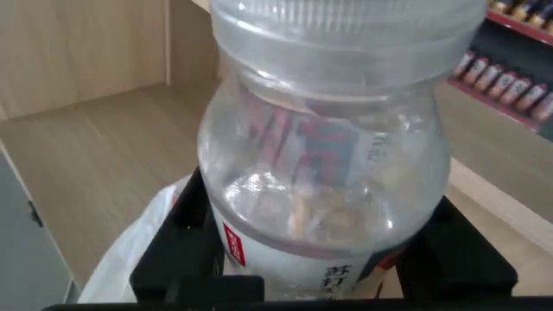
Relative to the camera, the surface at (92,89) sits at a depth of 57.1 cm.
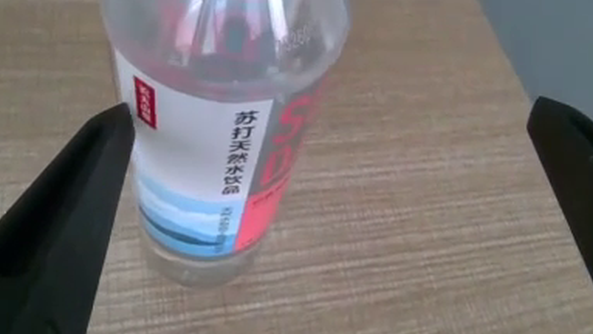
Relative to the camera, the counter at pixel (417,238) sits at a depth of 25.8 cm.
